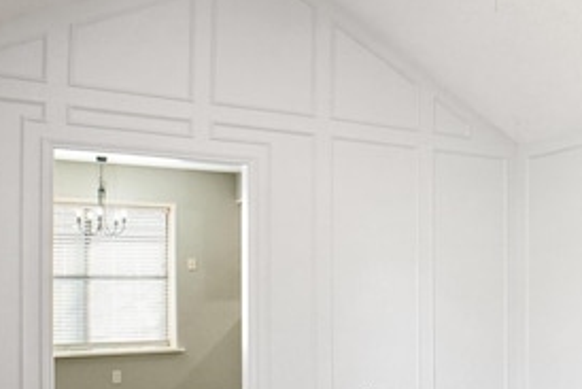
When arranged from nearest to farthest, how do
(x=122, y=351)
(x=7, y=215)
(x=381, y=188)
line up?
(x=7, y=215) → (x=381, y=188) → (x=122, y=351)

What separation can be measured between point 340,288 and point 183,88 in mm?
1862

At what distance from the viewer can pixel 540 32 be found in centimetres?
500

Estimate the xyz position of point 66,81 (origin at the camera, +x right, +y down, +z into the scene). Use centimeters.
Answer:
(-141, -71, 522)

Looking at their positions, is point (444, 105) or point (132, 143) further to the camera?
point (444, 105)

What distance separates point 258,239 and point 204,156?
27.6 inches

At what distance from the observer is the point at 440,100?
6.27 m

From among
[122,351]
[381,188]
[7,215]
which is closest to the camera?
[7,215]

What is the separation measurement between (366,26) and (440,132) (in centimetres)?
106

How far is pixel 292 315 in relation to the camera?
5.59 metres

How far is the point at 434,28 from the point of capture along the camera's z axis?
559 centimetres

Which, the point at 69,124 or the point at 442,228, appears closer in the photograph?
the point at 69,124

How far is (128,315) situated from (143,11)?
3.75 metres

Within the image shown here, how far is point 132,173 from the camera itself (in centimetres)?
813

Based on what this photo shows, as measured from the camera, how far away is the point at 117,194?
319 inches

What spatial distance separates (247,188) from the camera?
5.63 m

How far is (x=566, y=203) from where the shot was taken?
5.87 m

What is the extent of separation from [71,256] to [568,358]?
5.10 m

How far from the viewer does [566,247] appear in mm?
5829

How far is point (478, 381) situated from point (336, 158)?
230 cm

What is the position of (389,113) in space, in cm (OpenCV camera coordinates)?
(83, -66, 608)

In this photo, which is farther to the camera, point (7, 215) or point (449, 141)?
point (449, 141)

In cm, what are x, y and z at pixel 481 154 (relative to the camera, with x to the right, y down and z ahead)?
(168, -36, 637)
